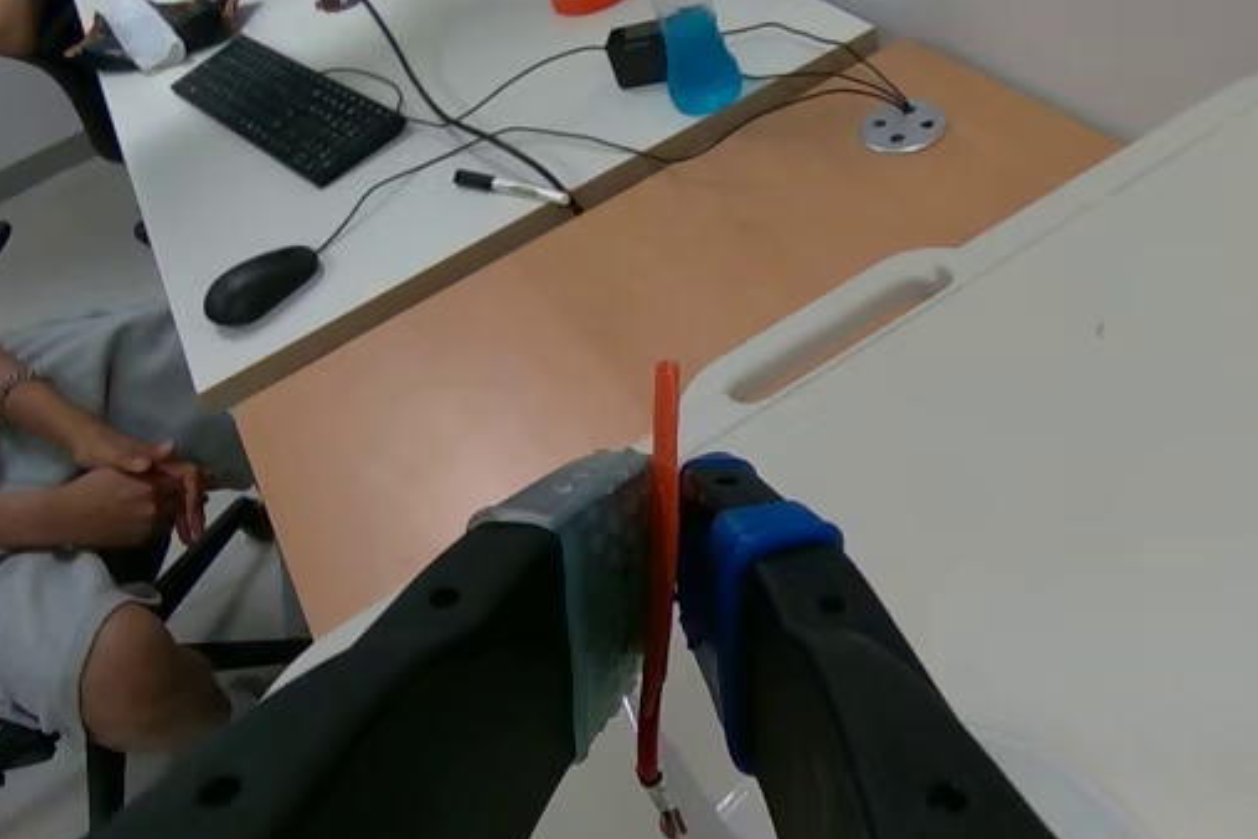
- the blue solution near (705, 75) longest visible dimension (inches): 3
